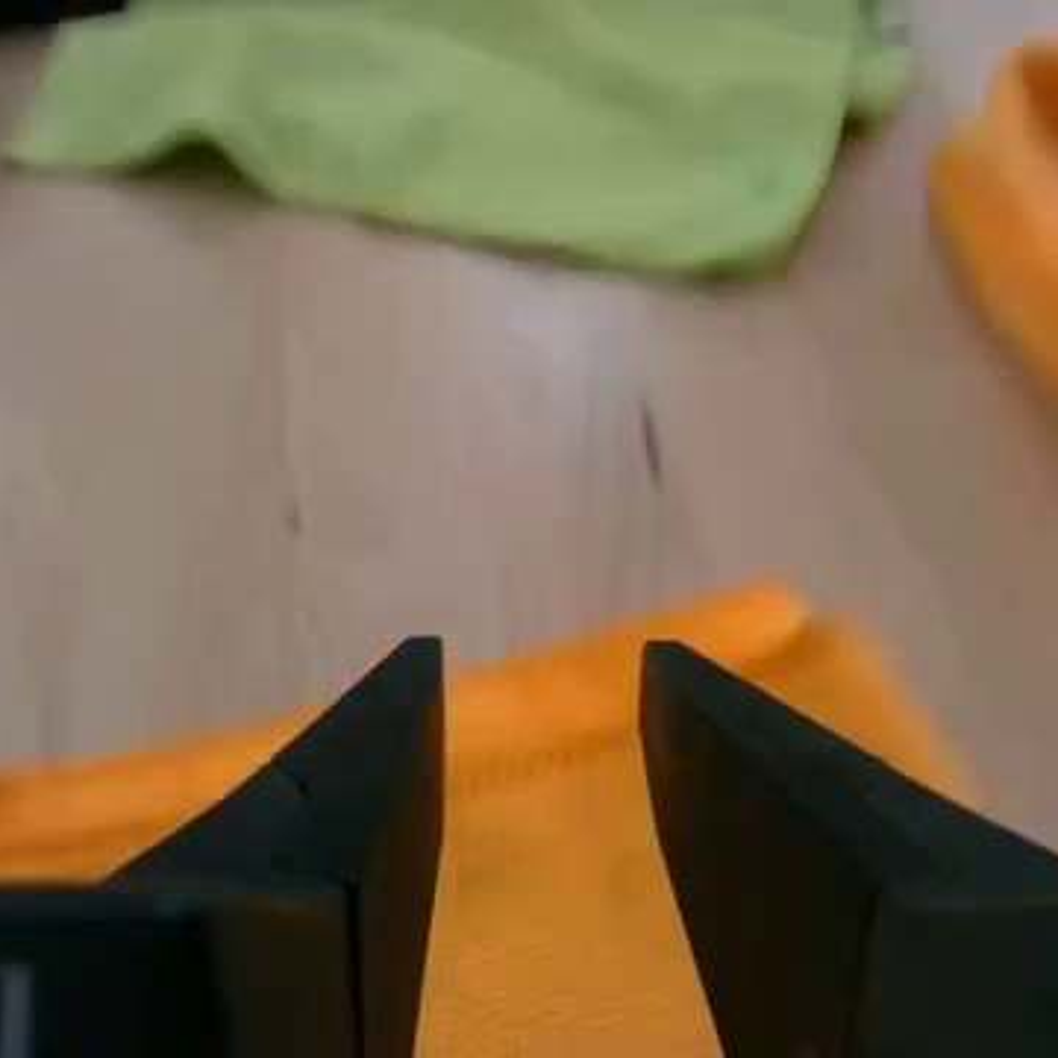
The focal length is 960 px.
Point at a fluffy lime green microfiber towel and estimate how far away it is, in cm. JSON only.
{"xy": [612, 130], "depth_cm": 32.4}
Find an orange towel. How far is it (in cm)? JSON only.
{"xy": [559, 965], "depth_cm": 15.9}
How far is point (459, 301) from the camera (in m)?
0.280
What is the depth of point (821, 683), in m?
0.188
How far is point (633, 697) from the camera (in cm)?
19.1
